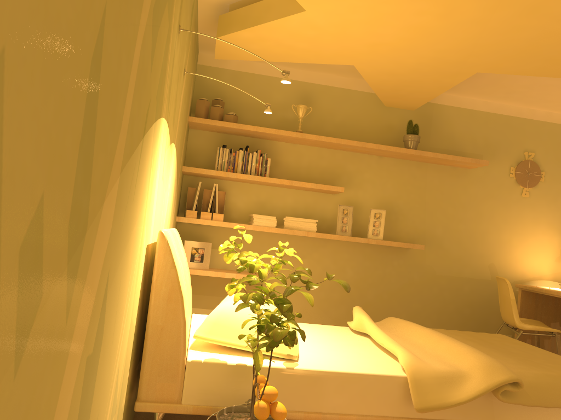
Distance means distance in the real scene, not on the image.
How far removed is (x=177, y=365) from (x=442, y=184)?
130 inches

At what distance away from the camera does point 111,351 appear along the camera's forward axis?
1364mm

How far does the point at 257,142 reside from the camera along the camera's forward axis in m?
4.23

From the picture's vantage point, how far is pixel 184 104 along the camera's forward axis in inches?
126

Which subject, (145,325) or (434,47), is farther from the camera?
(434,47)

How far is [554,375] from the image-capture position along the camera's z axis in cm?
223

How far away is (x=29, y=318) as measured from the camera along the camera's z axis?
0.64m

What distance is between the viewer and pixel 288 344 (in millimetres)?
1401

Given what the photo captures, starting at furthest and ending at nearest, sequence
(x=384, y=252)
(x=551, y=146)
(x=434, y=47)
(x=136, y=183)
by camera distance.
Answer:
1. (x=551, y=146)
2. (x=384, y=252)
3. (x=434, y=47)
4. (x=136, y=183)

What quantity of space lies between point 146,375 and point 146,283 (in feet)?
1.25

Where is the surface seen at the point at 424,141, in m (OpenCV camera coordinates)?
(1.33, -0.63, 4.48)

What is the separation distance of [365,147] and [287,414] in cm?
258

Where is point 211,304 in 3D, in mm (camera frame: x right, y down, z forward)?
(-584, 808, 4127)

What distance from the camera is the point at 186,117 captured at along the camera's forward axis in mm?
3553

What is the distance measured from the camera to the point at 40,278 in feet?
2.17

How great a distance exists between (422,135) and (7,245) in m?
4.32

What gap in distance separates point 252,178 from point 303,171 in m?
0.58

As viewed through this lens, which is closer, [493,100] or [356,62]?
[356,62]

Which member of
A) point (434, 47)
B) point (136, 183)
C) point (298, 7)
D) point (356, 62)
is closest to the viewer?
point (136, 183)

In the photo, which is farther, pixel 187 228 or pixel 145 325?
pixel 187 228

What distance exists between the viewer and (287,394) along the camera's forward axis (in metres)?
2.01

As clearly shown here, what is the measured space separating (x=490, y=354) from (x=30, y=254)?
2532 mm

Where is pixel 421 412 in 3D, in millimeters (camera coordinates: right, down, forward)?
(579, 835, 2003)
